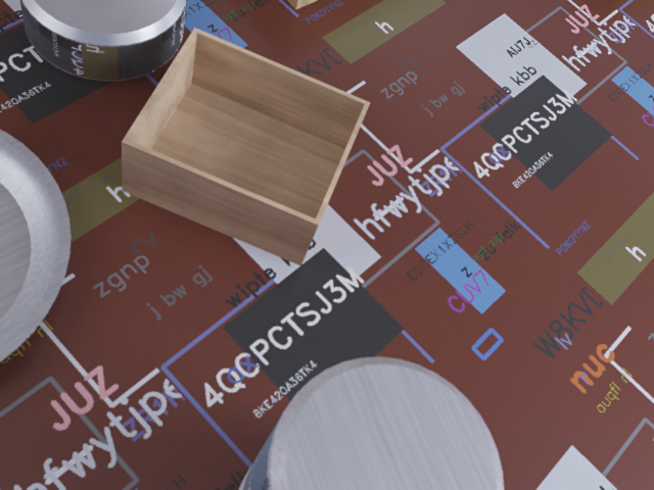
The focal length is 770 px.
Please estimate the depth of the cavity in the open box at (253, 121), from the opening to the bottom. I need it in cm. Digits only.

3.9

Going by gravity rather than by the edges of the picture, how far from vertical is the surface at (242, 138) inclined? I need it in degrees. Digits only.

90

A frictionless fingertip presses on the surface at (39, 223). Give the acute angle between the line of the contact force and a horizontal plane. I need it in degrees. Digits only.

64

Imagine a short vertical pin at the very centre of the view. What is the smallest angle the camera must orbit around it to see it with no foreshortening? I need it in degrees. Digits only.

58

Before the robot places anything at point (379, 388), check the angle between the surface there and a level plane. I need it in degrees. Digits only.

0

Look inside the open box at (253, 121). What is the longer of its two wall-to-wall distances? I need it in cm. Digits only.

9.1

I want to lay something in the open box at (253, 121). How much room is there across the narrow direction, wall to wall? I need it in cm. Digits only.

7.5

